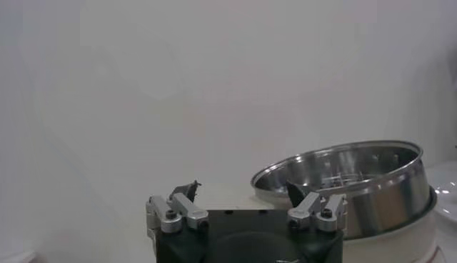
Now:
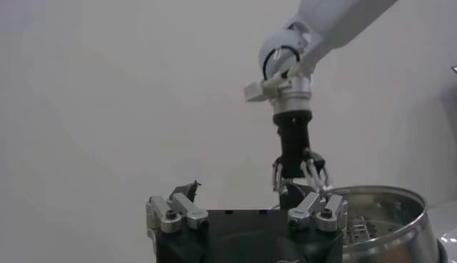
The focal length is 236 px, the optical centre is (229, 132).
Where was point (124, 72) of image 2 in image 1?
[124, 34]
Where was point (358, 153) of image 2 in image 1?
[360, 115]
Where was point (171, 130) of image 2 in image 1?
[174, 93]
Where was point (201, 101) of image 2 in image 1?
[202, 63]
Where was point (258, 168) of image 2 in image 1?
[261, 130]
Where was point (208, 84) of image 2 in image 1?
[210, 46]
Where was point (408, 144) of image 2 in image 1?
[411, 106]
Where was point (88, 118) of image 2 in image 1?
[91, 83]
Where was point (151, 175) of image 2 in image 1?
[156, 138]
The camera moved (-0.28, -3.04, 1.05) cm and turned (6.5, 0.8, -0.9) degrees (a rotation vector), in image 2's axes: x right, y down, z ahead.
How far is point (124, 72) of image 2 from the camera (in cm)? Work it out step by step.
Match in image 1: (124, 34)
Lens distortion: small
Without the rotation = (124, 34) rotated by (-6.5, -0.8, 0.9) degrees = (126, 62)
Parallax in y = 62 - 72 = -10 px
Pixels from centre = 62 - 132 = -70 px
Depth = (focal length * move down - pixels from centre * move ahead) / parallax = (236 * (-3.04) - (-70) * 1.05) / (-10) = (-717.44 - (-73.5)) / (-10) = -643.94 / (-10) = 64.4 cm
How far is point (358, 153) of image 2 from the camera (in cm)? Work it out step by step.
Match in image 1: (360, 115)
Lens distortion: small
Without the rotation = (360, 115) rotated by (-6.5, -0.8, 0.9) degrees = (356, 144)
Parallax in y = 144 - 153 = -9 px, too small to triangulate
Estimated depth: about 78.8 cm
